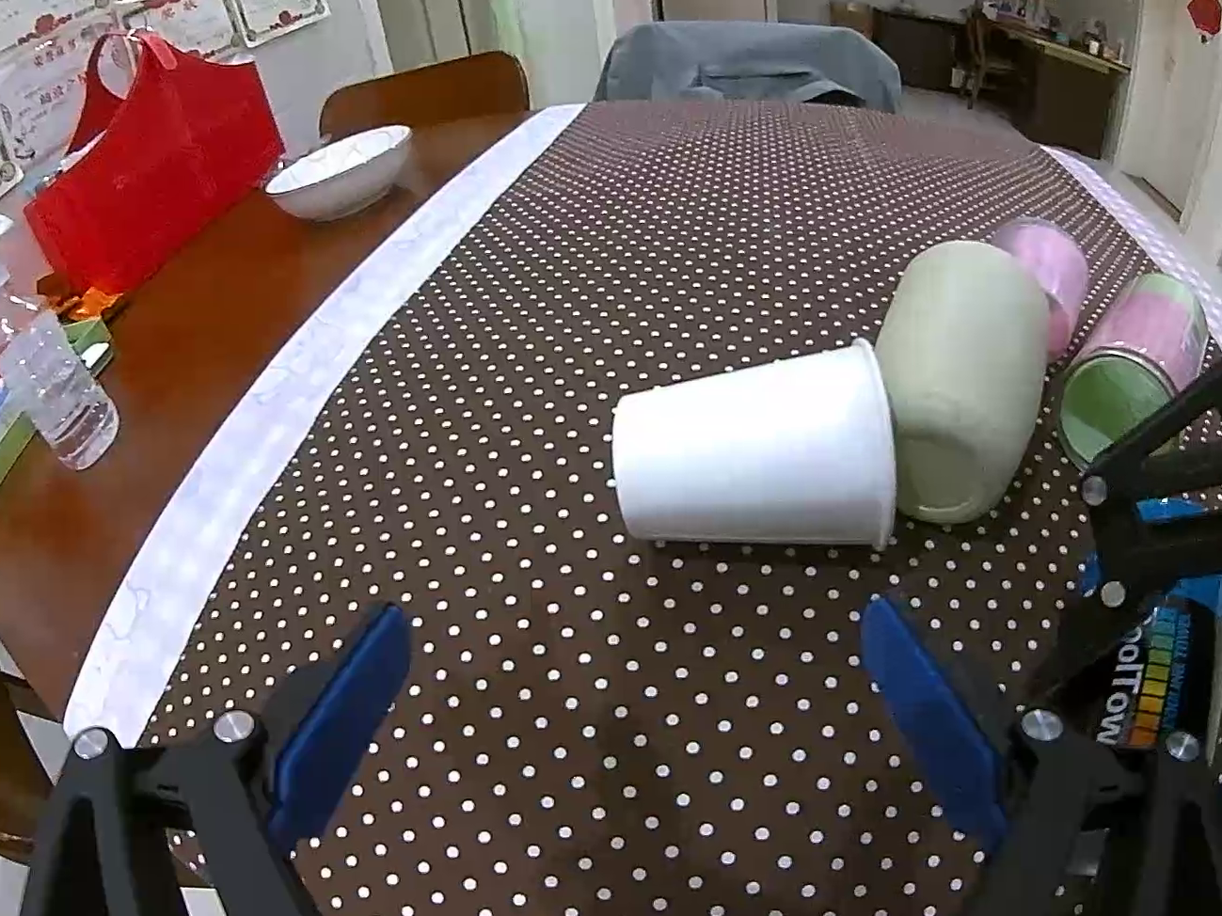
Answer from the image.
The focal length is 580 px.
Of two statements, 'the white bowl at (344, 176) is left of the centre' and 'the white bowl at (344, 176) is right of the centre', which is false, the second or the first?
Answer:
the second
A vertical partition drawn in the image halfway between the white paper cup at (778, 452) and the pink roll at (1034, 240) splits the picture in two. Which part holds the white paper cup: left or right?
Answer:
left
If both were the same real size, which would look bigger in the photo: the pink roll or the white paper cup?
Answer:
the white paper cup
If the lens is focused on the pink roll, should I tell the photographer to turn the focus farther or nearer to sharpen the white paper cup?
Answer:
nearer
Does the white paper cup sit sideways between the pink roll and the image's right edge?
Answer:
no
